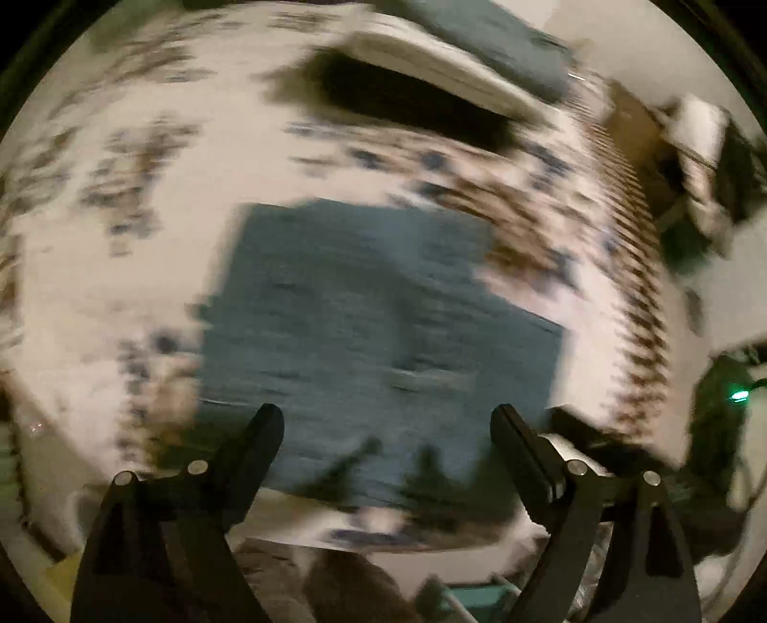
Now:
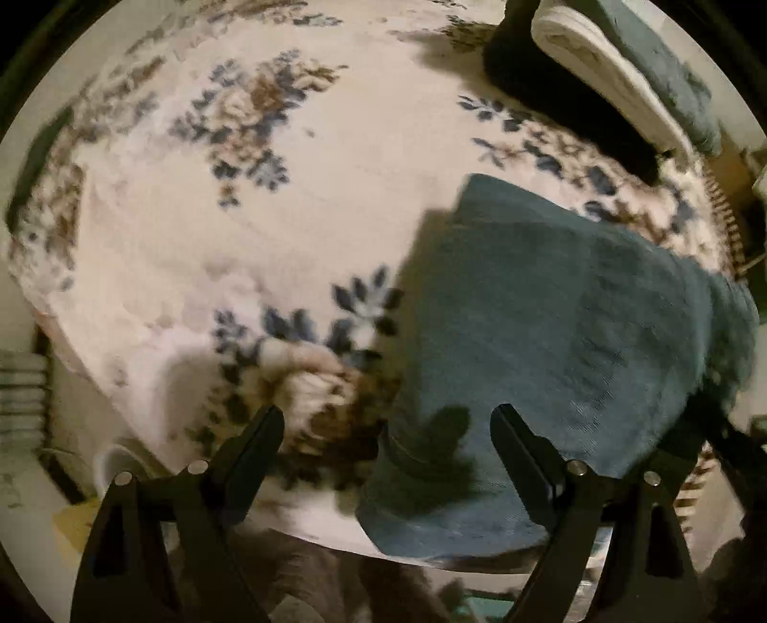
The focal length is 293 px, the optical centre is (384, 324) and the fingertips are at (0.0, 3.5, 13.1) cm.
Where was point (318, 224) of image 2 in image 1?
[185, 260]
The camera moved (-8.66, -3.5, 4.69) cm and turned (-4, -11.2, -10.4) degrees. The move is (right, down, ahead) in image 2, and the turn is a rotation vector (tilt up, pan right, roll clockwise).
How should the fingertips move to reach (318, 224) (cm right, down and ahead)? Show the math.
In image 1: (185, 260)
Lens distortion: too large to triangulate
Depth: about 22.4 cm
Right of the camera: about -5.4 cm
Down from the camera: about -8.1 cm
Offset = (right, down, depth) - fingertips = (-5.4, -8.1, 22.4) - (0.0, 3.5, 13.1) = (-5.4, -11.6, 9.3) cm
Is that point where the fingertips would close? no
